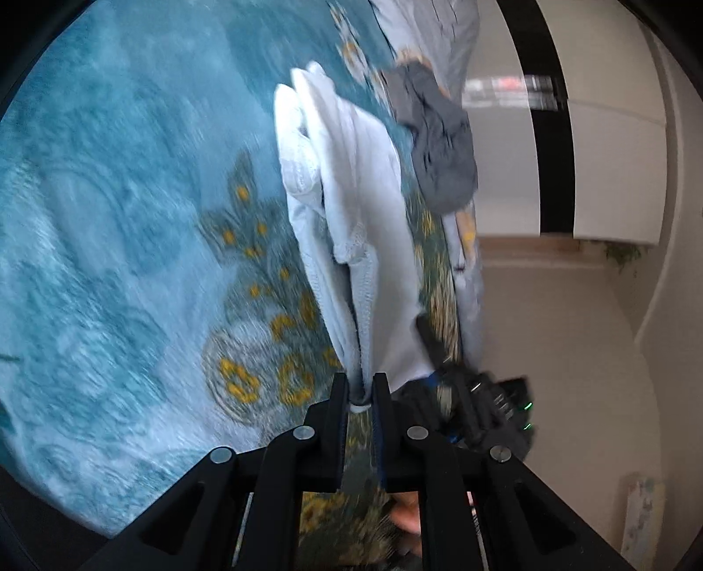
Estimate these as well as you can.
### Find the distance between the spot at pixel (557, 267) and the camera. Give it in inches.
Approximately 108.8 in

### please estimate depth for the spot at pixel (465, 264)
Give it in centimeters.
Approximately 77.3 cm

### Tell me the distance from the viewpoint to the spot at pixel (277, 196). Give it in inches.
Approximately 6.4 in

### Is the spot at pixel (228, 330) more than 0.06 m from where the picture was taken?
Yes

